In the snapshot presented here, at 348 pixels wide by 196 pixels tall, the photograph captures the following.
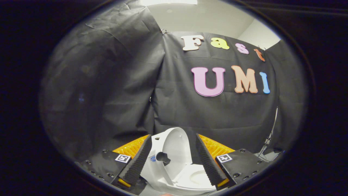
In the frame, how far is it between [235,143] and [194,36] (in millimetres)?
1431

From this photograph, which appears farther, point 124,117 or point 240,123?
point 240,123

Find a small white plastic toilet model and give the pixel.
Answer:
[174,163]

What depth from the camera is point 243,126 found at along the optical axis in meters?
0.638

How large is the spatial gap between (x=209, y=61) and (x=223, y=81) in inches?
10.38

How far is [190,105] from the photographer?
0.747 metres

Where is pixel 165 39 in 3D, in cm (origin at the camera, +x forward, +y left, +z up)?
(85.8, 13.4, 90.4)

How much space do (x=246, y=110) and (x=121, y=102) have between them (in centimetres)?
99.9

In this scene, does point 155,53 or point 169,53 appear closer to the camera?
point 155,53

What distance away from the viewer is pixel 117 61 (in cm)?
38.9

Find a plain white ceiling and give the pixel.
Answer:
(195, 19)

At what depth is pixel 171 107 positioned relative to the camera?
30.03 inches

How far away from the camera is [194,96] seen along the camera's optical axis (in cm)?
74.7

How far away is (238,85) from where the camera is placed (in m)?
0.681

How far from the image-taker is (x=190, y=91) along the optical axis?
758 millimetres

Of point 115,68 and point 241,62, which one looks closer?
point 115,68

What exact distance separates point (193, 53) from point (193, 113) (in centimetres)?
67.7

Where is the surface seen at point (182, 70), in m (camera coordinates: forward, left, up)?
(0.787, -0.061, 0.332)

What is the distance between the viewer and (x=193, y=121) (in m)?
0.725
